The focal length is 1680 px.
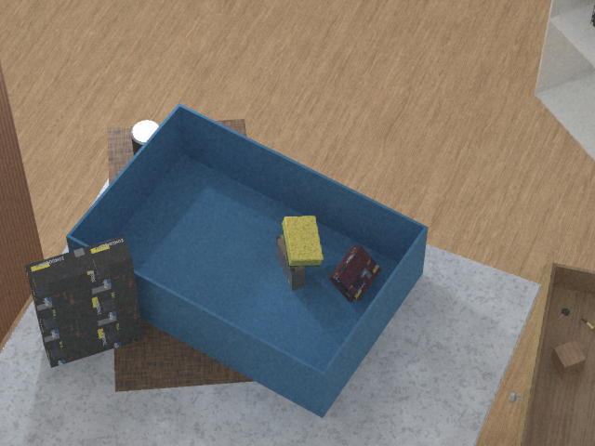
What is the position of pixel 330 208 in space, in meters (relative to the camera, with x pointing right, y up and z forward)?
(0.069, 0.030, 3.499)

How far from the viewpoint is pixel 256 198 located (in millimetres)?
3602

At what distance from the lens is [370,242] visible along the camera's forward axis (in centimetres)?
351.1

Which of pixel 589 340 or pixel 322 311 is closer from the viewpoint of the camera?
pixel 322 311

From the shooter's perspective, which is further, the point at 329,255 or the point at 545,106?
the point at 545,106

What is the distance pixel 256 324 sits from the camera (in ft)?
11.22

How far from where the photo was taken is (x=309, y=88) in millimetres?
4728

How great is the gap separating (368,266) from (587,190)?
1.26m

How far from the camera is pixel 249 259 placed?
351.2cm

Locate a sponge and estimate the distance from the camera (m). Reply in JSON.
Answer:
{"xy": [302, 242], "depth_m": 3.416}

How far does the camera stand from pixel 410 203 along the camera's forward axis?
4.50 m

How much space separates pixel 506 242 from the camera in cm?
443.0

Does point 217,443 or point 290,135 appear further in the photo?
point 290,135

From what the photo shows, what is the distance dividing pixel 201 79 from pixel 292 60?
26.6 cm

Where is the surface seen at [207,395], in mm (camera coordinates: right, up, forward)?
(-178, -342, 3334)

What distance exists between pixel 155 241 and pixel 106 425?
0.44 m

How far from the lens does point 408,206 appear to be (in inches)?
177.02

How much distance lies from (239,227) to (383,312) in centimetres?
39.8
